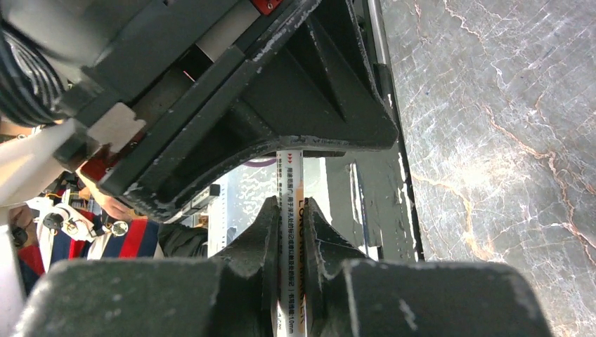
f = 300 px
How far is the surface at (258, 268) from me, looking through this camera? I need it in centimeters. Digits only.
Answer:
6.6
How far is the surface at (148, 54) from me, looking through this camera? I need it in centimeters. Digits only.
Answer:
7.5
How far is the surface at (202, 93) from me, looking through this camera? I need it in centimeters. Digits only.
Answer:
8.3
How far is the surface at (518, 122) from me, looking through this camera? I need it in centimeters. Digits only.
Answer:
22.7
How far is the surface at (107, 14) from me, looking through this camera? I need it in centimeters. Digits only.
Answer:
7.9
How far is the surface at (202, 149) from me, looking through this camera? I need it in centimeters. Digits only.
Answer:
9.3
